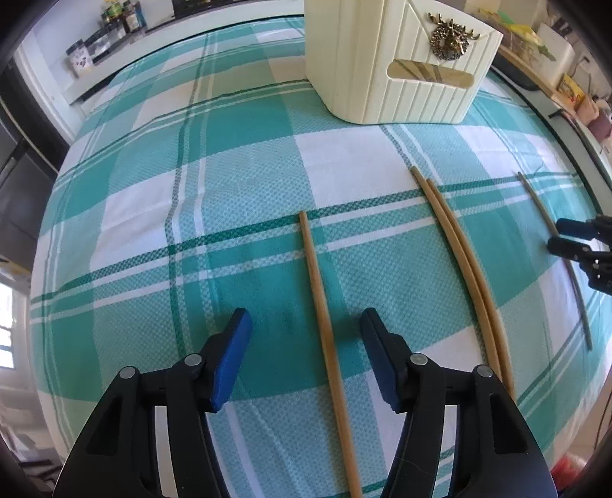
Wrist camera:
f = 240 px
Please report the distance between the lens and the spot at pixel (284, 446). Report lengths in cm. 9.5 centimeters
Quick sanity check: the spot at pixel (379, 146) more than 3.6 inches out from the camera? yes
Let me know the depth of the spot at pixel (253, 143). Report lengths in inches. 6.6 inches
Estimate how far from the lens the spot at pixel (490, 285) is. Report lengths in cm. 12.4 centimeters
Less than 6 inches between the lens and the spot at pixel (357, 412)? yes
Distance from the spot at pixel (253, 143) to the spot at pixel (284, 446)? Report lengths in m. 0.204 meters
